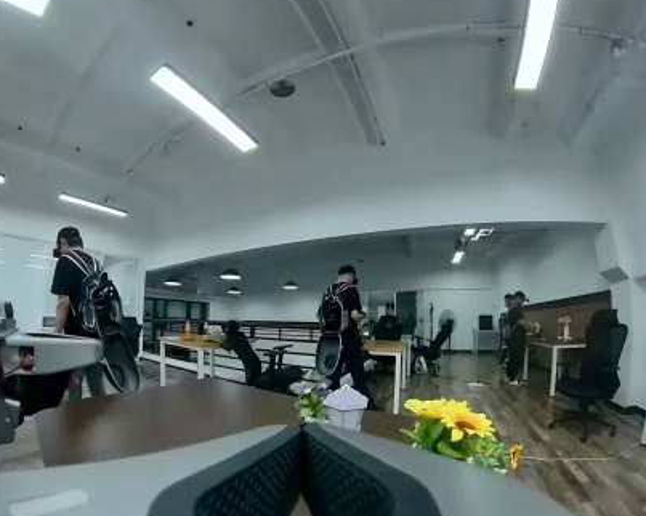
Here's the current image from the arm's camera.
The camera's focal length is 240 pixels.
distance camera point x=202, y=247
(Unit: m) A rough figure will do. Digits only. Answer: 4.11
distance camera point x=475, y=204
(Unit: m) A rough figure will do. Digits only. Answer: 2.56
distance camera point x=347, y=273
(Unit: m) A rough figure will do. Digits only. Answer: 2.76
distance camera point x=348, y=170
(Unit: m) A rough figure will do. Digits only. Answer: 3.29
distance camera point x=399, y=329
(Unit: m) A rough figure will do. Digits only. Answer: 3.72
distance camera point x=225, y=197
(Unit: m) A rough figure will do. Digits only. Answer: 4.08
